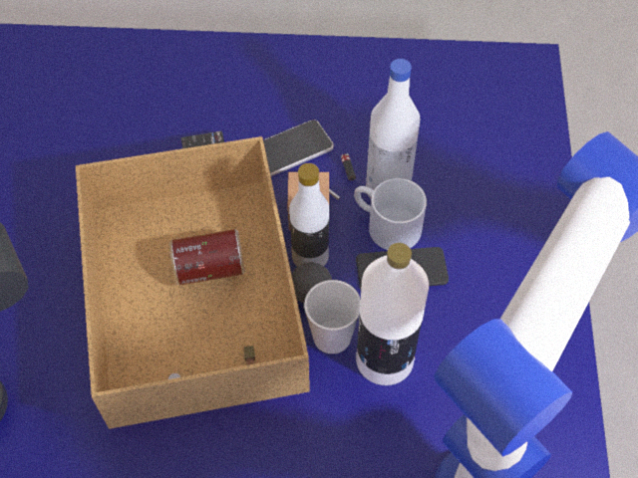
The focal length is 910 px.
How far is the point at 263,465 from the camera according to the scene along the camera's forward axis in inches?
51.70

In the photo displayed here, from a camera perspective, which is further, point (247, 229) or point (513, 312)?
point (247, 229)

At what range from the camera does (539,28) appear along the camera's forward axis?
2798 mm

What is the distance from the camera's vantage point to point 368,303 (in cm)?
119.9

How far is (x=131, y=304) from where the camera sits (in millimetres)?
1451

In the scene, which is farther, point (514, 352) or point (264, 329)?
point (264, 329)

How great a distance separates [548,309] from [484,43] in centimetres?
95.5

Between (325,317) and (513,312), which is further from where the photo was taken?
(325,317)

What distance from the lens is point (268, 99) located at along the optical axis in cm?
168.3

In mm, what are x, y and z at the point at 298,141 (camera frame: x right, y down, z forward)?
(-36, -172, 1619)

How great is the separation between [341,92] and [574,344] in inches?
24.61

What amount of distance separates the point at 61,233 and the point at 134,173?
166 mm

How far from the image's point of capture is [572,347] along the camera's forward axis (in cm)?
141.2

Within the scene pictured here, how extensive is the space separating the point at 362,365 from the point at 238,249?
0.263 m

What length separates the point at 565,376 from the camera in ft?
4.546

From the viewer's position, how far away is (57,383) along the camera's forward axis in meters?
1.381

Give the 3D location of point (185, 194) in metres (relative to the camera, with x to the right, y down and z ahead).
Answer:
(-0.228, -0.076, 1.564)

